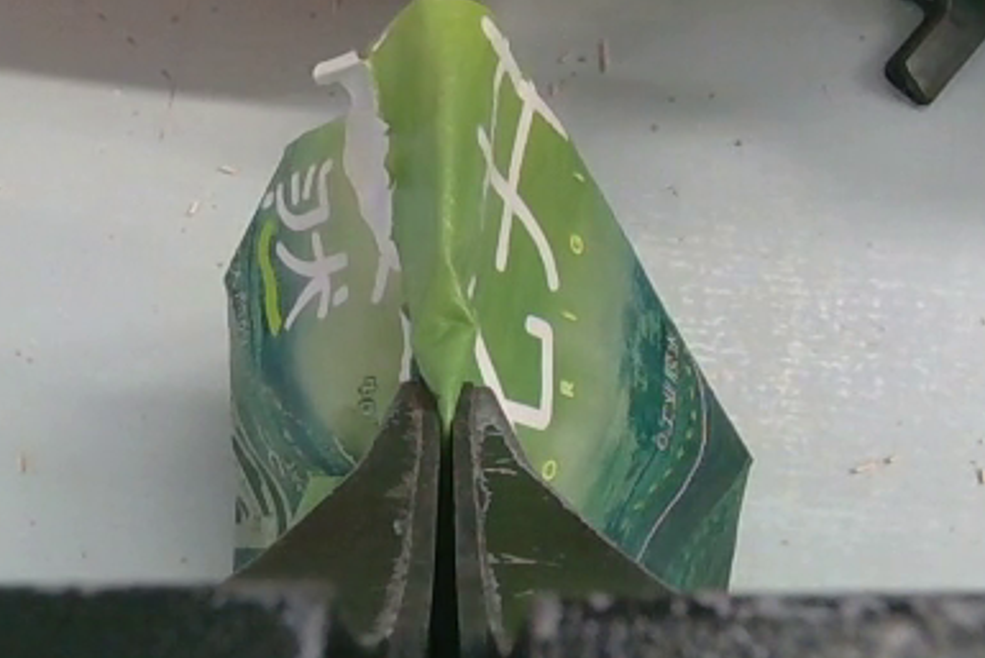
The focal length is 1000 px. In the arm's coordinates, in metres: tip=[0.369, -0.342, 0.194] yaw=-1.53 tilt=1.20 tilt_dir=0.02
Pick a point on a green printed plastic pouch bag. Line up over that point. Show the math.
Green printed plastic pouch bag: pixel (446, 203)
Going straight down, the gripper lands at: (446, 393)
Error right in the picture ≈ 0.000 m
Error up in the picture ≈ 0.027 m
Picture right, in the arm's axes = (cos(yaw), sin(yaw)) = (cos(-1.53), sin(-1.53)) = (0.041, -0.999)
Picture up, in the arm's axes = (-sin(yaw), cos(yaw)) = (0.999, 0.041)
Move = error right * picture right + error up * picture up = 0.000 * (0.041, -0.999) + 0.027 * (0.999, 0.041) = (0.027, 0.001) m
Target = tip + move = (0.369, -0.342) + (0.027, 0.001) = (0.396, -0.341) m
Length of the move = sqrt(0.027^2 + 0.001^2) = 0.027 m
Lined up to begin with (within 0.02 m)? 0.027 >= 0.02, so no
